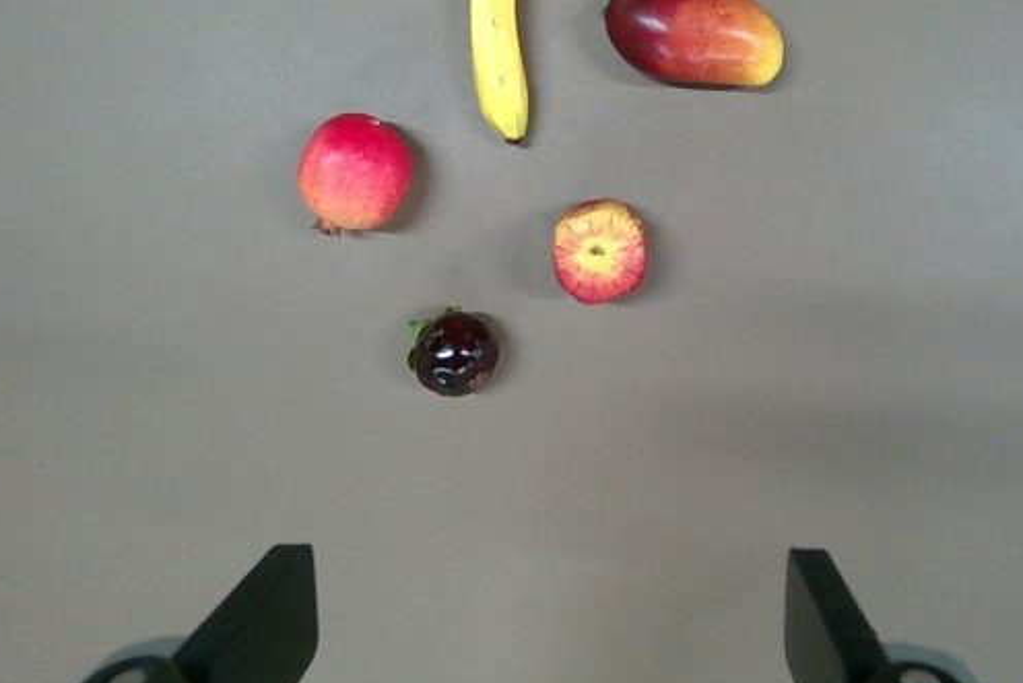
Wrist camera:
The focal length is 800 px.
1. Judging by the image, how wide do you think the apple at (601,252) is? Answer in a sentence.
To grasp the apple at (601,252), the gripper must open about 6.1 cm.
2. Measure the width of the red fruit at (353,176) from the image. Answer in a sentence.
From the image, the width of the red fruit at (353,176) is estimated at 6.9 cm.
